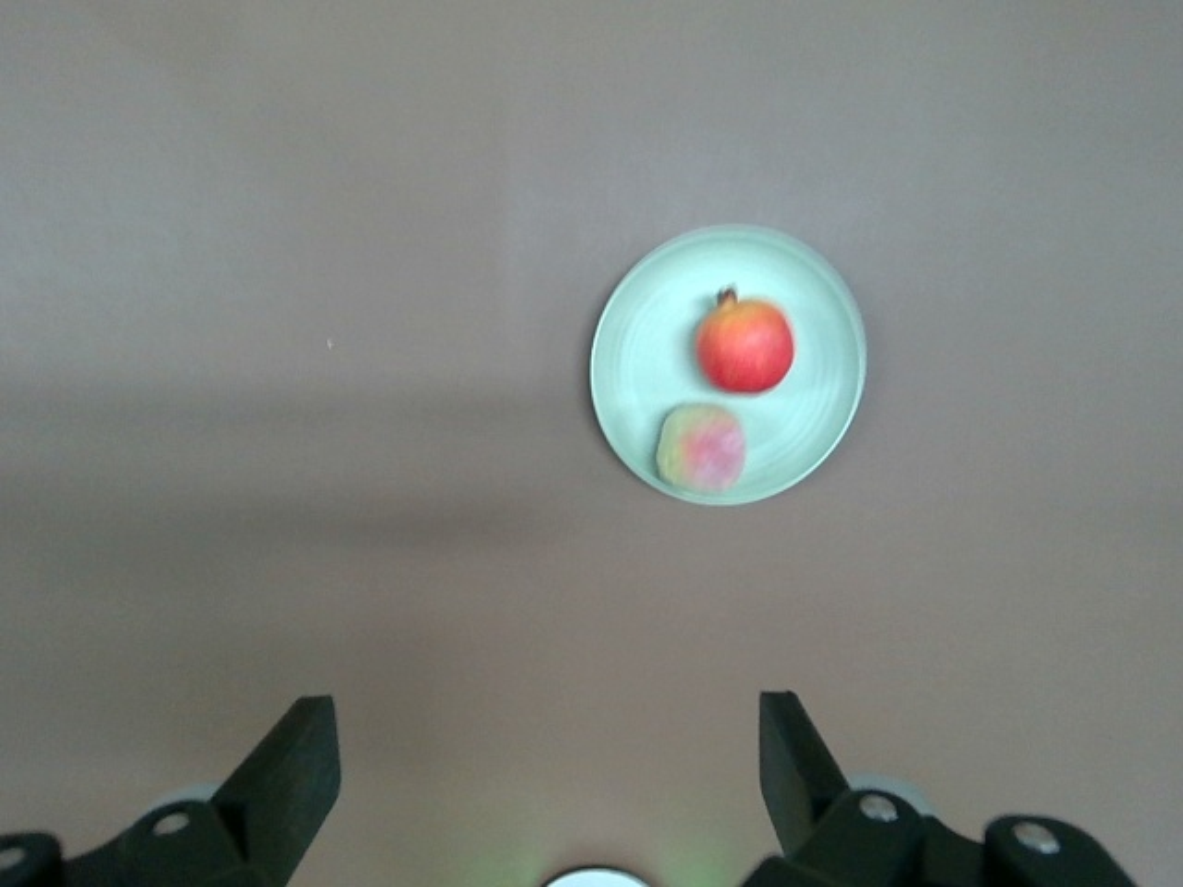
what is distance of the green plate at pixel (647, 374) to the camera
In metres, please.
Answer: The depth is 0.610 m.
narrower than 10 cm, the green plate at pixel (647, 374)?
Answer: No.
